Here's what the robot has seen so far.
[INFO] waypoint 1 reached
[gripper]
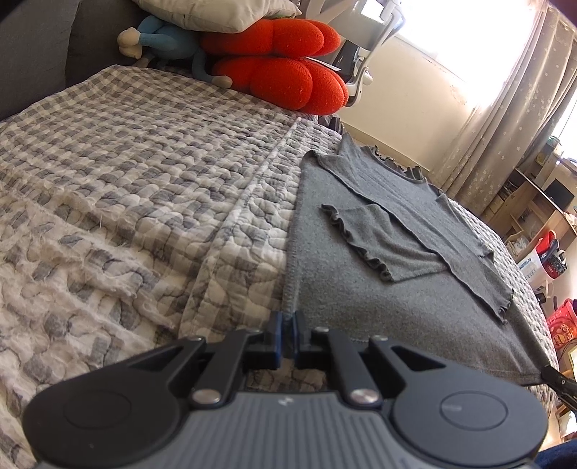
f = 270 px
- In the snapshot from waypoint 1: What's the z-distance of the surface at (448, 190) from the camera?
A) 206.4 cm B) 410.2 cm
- A)
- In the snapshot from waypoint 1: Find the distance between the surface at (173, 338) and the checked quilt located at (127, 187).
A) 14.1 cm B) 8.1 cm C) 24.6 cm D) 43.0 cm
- A)
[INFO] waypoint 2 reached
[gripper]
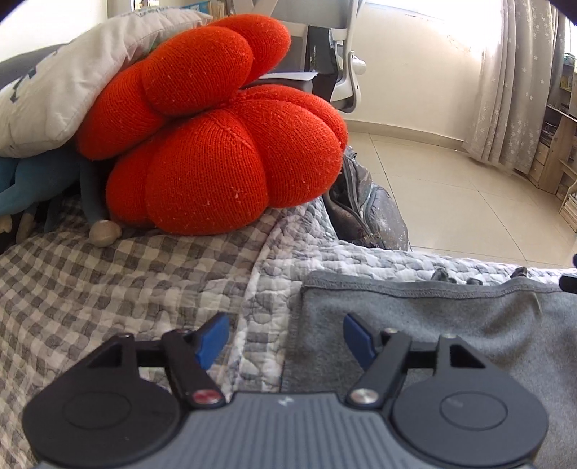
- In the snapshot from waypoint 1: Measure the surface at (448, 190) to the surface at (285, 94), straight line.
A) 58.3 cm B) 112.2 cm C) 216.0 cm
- C)
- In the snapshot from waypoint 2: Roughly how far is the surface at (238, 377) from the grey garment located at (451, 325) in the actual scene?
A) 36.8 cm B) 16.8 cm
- B)
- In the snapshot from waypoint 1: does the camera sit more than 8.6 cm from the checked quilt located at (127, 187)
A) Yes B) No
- A)
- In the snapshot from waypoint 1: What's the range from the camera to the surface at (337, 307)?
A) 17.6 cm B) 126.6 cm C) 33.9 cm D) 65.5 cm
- A)
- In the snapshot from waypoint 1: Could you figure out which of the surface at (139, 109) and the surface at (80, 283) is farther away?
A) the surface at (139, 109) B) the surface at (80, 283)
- A)
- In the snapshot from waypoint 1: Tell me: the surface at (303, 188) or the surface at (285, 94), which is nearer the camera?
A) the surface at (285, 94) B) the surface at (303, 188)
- B)
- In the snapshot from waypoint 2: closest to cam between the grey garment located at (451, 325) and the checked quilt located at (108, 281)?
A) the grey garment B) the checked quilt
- A)
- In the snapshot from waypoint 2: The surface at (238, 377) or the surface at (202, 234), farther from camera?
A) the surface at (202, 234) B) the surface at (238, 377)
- A)
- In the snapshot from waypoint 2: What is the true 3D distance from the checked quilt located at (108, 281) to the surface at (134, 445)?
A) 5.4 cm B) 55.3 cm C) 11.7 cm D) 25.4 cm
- D)
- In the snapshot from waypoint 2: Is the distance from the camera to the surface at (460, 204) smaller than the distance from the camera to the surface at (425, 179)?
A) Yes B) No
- A)
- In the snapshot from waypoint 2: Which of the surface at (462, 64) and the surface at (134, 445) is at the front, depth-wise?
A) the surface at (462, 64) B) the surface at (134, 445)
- B)
